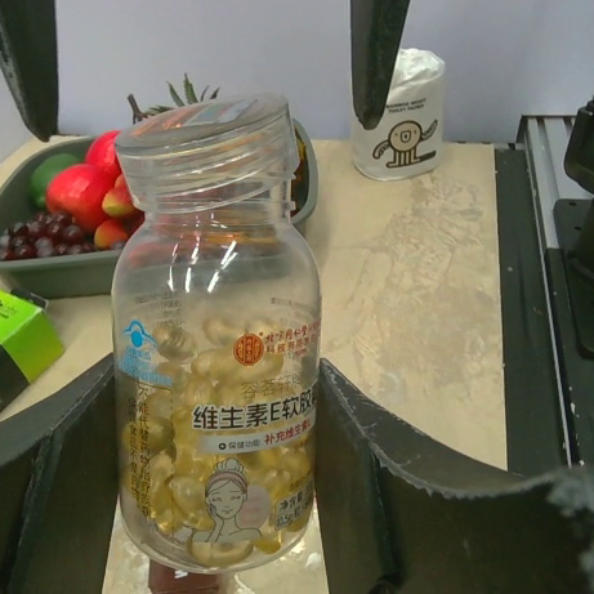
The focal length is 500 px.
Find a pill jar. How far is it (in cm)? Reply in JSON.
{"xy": [215, 294], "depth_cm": 10.2}
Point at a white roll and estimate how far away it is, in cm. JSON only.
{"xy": [403, 148], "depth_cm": 55.6}
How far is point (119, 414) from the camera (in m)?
0.12
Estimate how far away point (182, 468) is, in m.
0.11
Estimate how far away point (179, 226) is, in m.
0.10
